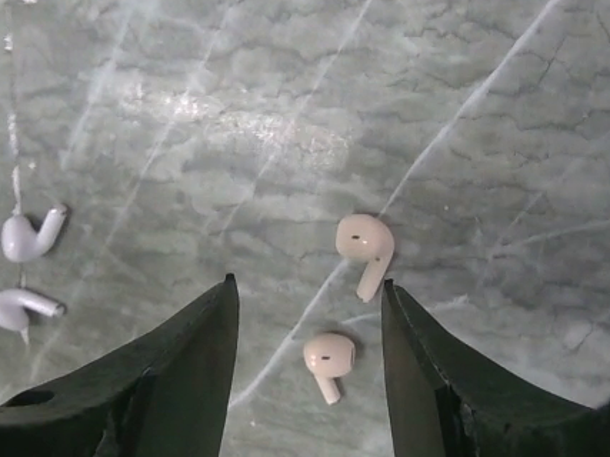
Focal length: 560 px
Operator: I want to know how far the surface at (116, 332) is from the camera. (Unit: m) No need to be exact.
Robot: 0.24 m
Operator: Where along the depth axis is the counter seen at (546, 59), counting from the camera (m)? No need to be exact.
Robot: 0.15 m
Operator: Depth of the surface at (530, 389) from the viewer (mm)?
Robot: 79 mm
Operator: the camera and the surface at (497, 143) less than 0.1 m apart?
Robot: no
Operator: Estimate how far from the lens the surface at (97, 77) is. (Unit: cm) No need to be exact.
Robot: 20 cm
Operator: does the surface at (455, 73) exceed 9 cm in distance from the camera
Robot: yes
